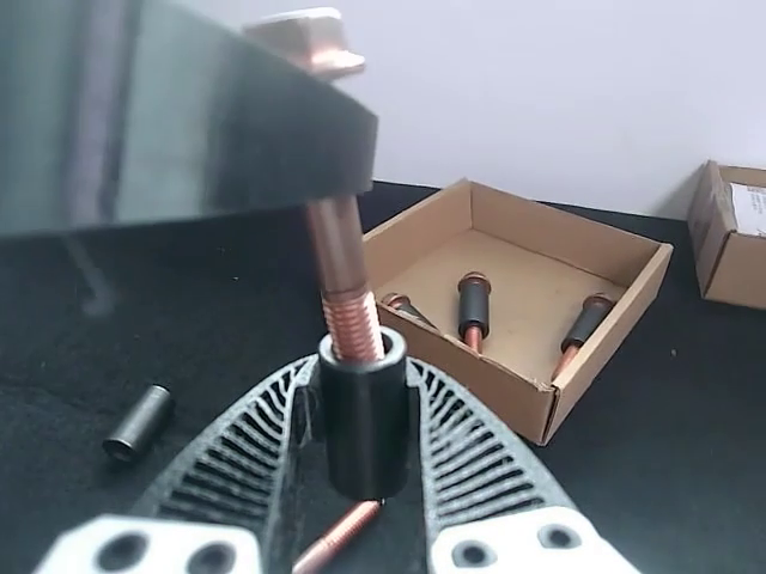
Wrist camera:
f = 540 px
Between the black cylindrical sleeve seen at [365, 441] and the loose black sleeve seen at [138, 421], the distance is 21.8 centimeters.
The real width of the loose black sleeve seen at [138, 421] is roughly 2.0 centimeters.
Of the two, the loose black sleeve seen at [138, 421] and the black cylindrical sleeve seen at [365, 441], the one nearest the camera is the black cylindrical sleeve.
